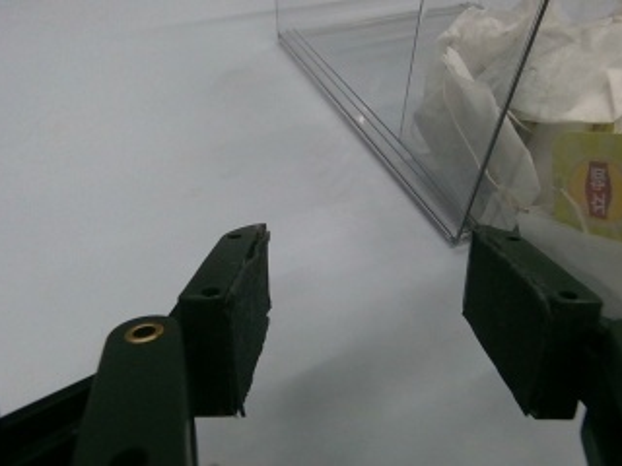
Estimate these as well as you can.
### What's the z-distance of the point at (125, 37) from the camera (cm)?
27.1

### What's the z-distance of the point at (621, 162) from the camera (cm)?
9.3

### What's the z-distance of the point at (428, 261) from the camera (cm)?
14.9

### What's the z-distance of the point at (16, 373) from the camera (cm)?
12.3

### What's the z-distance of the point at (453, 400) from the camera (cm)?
11.6

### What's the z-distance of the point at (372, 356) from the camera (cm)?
12.5

